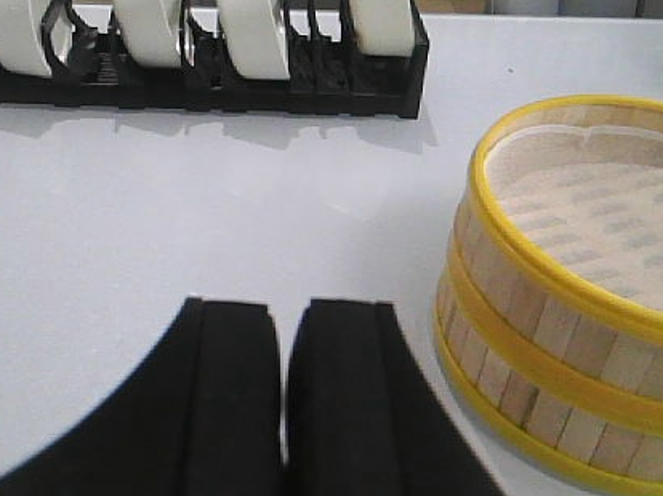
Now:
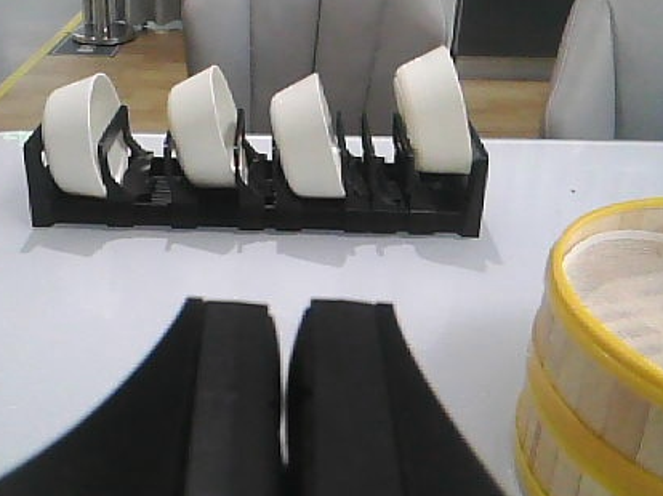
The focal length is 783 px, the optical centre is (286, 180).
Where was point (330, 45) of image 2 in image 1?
out of view
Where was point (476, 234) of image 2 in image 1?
[414, 115]
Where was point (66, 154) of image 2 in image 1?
[8, 33]
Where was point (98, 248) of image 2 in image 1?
[46, 130]
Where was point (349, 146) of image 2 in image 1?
[296, 24]
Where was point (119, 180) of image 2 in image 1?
[63, 59]
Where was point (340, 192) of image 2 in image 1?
[285, 75]
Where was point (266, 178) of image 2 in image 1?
[213, 57]
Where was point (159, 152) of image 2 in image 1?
[103, 29]
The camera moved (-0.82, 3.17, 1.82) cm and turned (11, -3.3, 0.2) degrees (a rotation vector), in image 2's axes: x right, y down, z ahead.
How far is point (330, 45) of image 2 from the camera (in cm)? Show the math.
Same point in image 1: out of view, so can't triangulate
Estimated depth ~ 162.0 cm
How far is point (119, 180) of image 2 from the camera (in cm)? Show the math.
Same point in image 1: (63, 59)
Lens distortion: small
Without the rotation = (63, 59) rotated by (-11, 3.3, -0.2) degrees = (113, 212)
Parallax in y = 212 - 180 = 32 px
Pixels from centre = 212 - 180 = 32 px
Depth = (focal length * move down - pixels from centre * move ahead) / parallax = (783 * 3.17 - 32 * 1.82) / 32 = (2482.11 - 58.24) / 32 = 2423.87 / 32 = 75.7 cm
